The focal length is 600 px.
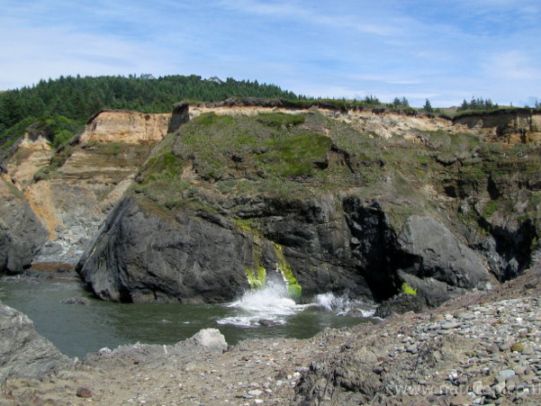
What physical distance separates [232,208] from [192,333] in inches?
448

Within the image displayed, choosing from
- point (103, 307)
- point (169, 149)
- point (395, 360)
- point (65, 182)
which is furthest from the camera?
point (65, 182)

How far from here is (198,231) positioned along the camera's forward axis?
111ft

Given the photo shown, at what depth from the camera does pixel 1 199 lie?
41332mm

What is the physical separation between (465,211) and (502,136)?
9.72 metres

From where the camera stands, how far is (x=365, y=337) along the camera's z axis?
15.9 m

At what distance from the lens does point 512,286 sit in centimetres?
1934

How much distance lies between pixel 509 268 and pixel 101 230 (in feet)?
85.4

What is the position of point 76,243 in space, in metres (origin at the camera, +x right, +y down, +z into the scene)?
(-14.66, 3.05, 46.10)

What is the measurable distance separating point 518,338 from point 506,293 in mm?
5863

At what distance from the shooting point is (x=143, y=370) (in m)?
16.1

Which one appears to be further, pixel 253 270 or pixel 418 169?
pixel 418 169

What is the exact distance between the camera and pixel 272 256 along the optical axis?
113ft

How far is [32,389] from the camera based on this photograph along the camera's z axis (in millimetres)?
13870

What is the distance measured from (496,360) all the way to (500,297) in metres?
6.00

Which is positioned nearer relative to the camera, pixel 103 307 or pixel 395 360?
pixel 395 360

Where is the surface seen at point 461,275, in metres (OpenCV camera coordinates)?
(10.40, 3.97, 32.65)

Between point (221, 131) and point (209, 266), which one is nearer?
point (209, 266)

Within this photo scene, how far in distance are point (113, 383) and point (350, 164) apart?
87.5ft

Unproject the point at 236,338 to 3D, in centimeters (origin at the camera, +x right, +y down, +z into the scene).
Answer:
(-139, 549, 2476)

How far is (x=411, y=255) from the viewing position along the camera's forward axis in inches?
1290

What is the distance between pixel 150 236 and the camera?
33288 millimetres

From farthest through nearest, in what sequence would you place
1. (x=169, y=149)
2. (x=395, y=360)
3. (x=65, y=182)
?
(x=65, y=182), (x=169, y=149), (x=395, y=360)
